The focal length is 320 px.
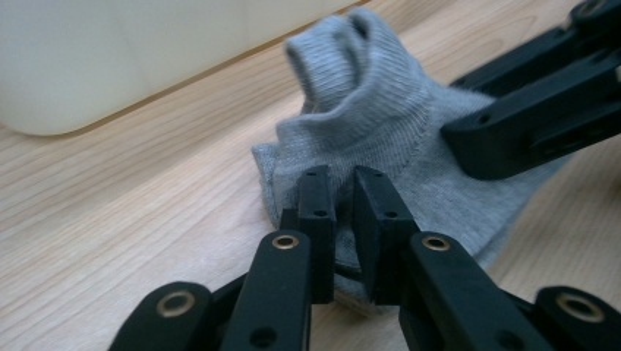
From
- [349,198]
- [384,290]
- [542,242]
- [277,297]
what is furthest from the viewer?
[542,242]

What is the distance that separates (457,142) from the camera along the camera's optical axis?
0.319 ft

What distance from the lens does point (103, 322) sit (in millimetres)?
98

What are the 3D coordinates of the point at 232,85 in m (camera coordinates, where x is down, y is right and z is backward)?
(-0.047, -0.041, -0.166)

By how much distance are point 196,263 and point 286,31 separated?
0.140m

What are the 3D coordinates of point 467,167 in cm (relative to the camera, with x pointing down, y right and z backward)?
(-0.3, 5.1, -10.2)

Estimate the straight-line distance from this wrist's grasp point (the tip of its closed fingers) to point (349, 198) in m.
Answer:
0.014

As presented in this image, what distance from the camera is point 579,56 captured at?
0.095m

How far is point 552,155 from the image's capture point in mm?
86

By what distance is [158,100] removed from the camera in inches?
6.16

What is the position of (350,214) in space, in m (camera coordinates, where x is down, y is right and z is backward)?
(0.012, 0.013, -0.100)

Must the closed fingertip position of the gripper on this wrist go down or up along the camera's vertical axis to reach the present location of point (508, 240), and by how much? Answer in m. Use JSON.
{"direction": "down", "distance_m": 0.018}

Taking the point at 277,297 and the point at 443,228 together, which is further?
the point at 443,228

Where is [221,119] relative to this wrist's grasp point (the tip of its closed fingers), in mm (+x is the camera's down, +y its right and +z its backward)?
(-34, -52, -38)

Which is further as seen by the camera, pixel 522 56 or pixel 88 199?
pixel 88 199

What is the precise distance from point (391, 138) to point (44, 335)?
119 millimetres

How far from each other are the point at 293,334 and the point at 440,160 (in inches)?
2.85

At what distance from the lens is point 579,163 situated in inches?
5.78

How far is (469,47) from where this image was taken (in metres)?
0.199

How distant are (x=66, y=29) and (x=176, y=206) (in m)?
0.073

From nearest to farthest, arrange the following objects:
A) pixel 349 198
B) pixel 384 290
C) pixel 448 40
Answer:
pixel 384 290
pixel 349 198
pixel 448 40

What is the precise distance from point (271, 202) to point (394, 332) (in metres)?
0.057

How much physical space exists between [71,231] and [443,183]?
130 millimetres

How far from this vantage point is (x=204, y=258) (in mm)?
111

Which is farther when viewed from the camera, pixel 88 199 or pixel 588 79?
pixel 88 199

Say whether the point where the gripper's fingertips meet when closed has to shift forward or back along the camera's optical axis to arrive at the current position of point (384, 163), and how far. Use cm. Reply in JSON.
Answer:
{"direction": "back", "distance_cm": 1.7}

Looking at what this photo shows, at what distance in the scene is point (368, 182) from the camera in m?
0.084
